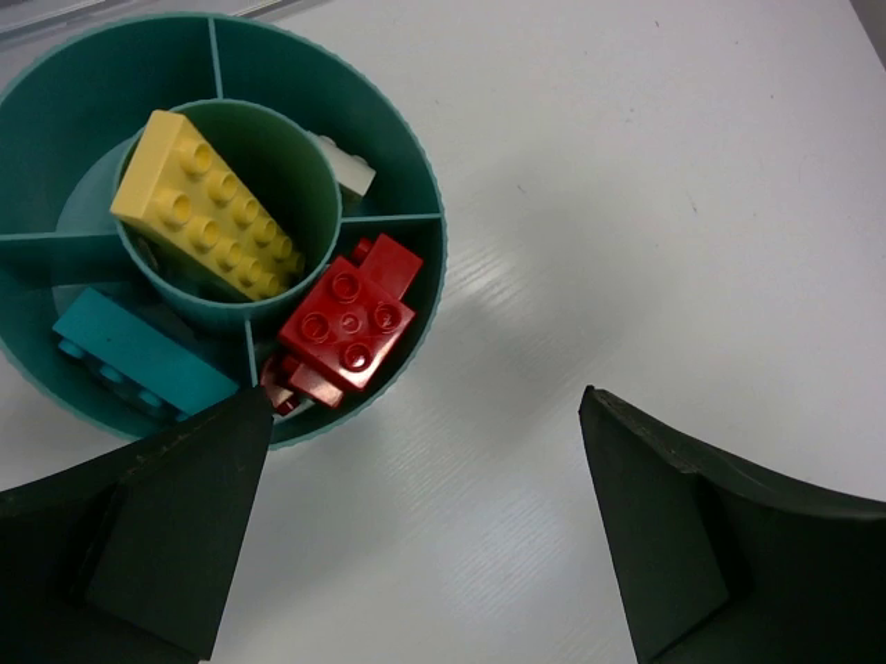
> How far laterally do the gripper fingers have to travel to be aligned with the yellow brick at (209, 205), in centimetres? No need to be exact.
left 7
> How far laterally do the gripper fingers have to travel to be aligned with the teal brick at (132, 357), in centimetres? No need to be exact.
left 11
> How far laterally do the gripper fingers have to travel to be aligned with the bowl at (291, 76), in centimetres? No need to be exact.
left 5
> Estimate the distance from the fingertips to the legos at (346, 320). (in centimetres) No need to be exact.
4
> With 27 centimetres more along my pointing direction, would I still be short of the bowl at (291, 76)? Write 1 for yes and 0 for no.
0
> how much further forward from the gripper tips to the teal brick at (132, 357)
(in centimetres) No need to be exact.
4
